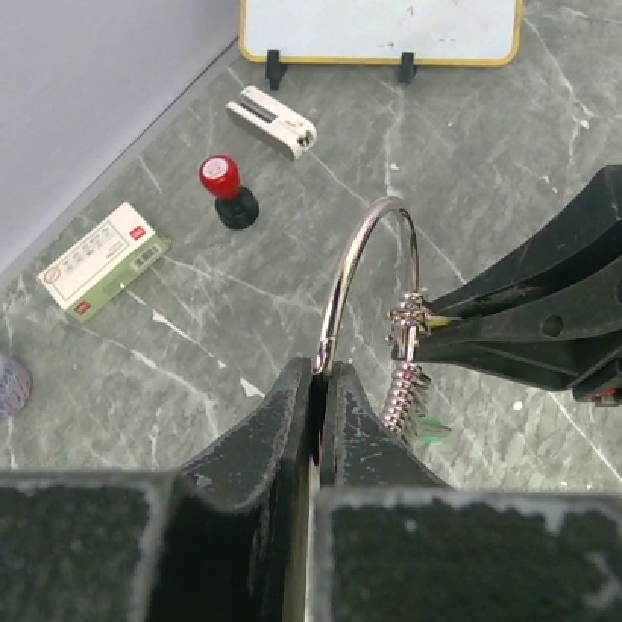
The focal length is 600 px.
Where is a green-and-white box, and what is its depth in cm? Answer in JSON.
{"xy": [97, 267], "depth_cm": 55.5}
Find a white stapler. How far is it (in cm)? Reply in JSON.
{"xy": [258, 114], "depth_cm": 63.1}
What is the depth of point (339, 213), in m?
0.587
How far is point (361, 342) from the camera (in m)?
0.526
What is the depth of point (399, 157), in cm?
60.6
